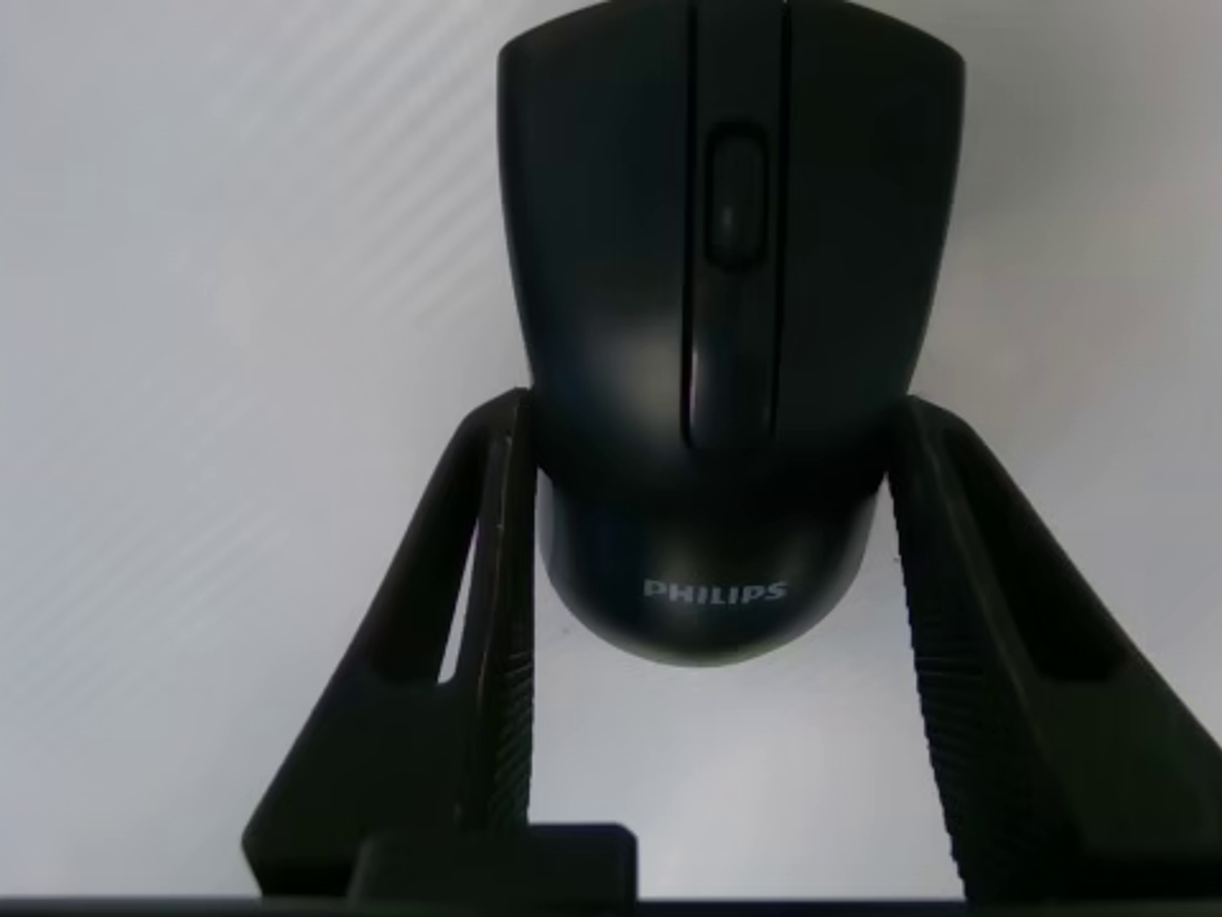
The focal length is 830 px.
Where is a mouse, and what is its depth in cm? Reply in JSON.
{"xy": [734, 128], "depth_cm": 9.3}
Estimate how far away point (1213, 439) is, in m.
0.16
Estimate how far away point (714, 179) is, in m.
0.09
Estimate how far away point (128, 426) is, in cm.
16.3
